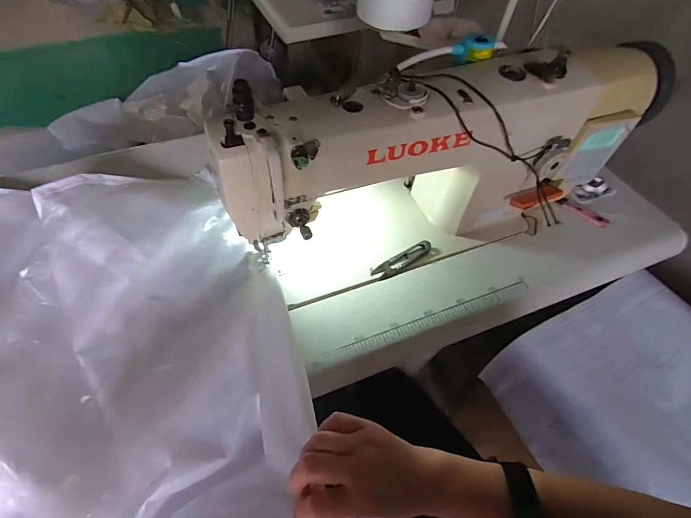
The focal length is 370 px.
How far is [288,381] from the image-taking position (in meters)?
0.399

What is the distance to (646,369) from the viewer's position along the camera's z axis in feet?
2.280

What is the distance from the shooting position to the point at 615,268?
0.640 m

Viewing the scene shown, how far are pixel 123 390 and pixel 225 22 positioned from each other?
239.5 centimetres

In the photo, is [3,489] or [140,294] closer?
[3,489]

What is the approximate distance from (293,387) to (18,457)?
0.260 m

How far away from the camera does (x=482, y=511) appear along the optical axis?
0.338 m

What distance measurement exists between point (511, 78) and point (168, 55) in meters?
2.566

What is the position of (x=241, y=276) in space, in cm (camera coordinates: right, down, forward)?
(-14.1, 2.3, 49.2)

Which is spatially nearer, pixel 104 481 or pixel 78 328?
pixel 104 481

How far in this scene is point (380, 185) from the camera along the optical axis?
630 mm

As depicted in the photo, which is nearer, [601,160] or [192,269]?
[192,269]

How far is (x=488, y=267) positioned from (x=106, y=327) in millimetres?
517

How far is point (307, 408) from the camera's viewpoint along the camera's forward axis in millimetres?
380

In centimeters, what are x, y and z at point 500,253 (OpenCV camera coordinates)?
(23.1, -0.7, 58.3)

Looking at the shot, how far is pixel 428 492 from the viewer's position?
33.2 centimetres

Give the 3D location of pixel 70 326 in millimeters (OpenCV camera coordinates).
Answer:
(-323, 80, 413)

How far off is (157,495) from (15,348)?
8.91 inches

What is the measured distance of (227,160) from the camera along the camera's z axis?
33.9cm

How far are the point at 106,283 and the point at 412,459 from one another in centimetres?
40.4

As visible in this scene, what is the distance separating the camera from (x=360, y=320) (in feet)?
1.593

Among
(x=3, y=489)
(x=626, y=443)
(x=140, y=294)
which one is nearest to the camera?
(x=3, y=489)

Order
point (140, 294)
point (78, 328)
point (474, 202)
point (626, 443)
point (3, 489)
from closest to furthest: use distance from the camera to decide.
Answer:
point (3, 489) → point (78, 328) → point (140, 294) → point (474, 202) → point (626, 443)
